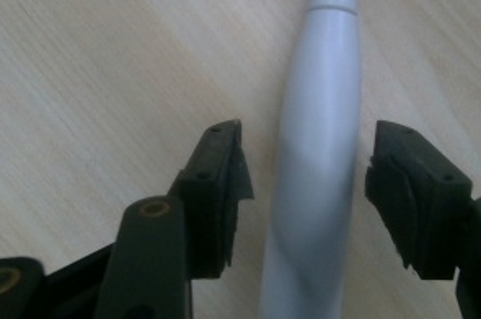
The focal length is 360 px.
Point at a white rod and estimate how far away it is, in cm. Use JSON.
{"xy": [320, 117], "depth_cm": 11.0}
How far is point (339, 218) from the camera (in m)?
0.096
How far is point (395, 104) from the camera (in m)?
0.126
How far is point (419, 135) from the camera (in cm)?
8.9
